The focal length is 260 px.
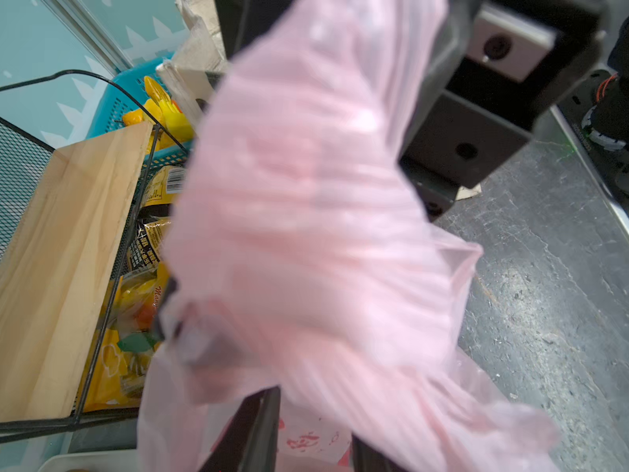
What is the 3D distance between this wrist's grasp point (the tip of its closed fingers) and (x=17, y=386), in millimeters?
269

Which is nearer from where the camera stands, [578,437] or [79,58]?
[578,437]

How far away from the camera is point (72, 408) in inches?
7.99

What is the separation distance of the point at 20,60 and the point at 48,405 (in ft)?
1.55

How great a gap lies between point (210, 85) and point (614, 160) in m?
0.46

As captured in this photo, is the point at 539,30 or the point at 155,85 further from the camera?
the point at 155,85

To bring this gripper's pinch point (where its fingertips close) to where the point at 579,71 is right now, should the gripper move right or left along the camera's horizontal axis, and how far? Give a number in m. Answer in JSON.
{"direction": "right", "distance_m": 0.063}

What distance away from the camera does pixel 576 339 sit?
0.888 feet

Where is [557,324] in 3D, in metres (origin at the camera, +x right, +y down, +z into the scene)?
(0.254, 0.086, 0.279)

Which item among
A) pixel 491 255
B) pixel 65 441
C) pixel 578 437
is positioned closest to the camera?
pixel 578 437

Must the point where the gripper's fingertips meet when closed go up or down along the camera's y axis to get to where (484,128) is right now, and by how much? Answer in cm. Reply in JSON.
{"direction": "up", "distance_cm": 7.6}

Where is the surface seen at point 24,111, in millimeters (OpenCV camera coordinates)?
(-430, -172, 385)

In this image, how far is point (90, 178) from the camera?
0.30 meters

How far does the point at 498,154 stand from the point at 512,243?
306mm

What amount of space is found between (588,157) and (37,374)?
61.8 cm

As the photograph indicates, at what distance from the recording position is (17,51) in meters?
0.38

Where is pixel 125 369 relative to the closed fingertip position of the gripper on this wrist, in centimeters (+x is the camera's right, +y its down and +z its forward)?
(-20.5, 8.9, 19.7)

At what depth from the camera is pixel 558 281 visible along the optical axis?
293 millimetres

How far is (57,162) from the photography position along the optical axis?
1.089ft

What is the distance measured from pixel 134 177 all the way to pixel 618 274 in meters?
0.53

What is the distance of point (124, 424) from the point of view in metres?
0.35

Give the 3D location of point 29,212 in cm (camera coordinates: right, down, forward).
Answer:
(-33.0, -2.5, 30.4)

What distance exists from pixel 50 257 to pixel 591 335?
1.800 feet

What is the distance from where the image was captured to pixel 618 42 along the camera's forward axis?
0.831 feet

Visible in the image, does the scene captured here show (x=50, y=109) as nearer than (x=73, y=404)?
No

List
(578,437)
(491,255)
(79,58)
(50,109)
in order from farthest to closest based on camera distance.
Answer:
(79,58)
(50,109)
(491,255)
(578,437)

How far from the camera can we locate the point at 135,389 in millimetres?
286
